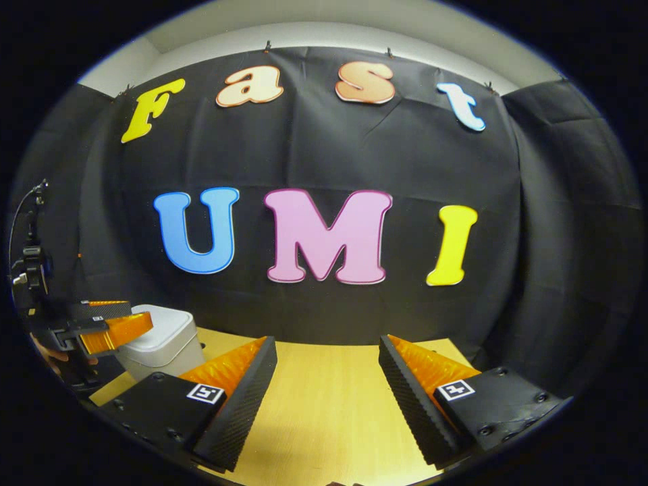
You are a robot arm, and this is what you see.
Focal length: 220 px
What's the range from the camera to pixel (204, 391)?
Depth: 2 inches.
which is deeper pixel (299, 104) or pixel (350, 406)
It would be pixel (299, 104).
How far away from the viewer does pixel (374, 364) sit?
The depth is 24 inches.
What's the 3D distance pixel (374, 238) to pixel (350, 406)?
Best guess: 22 inches.
